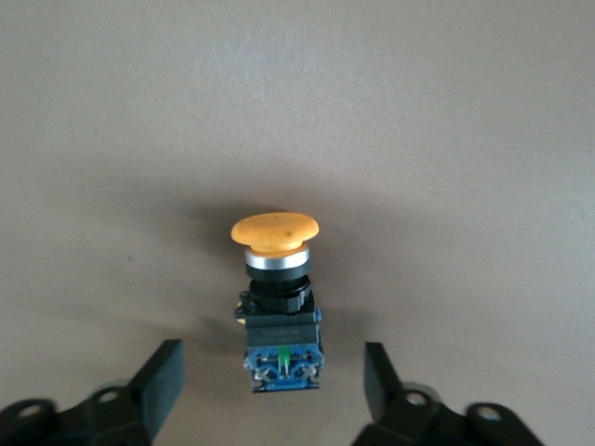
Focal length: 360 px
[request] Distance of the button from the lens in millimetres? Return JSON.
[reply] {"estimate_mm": 157}
